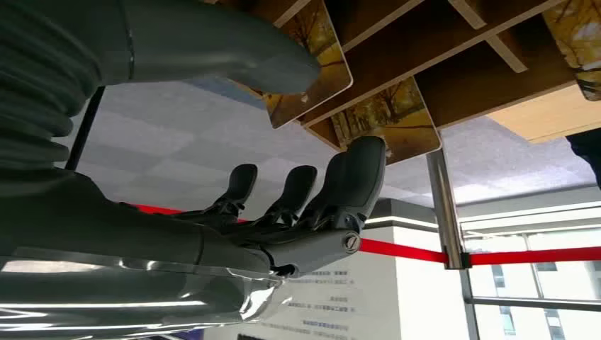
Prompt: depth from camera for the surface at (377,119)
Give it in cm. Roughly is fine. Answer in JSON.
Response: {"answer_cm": 20}

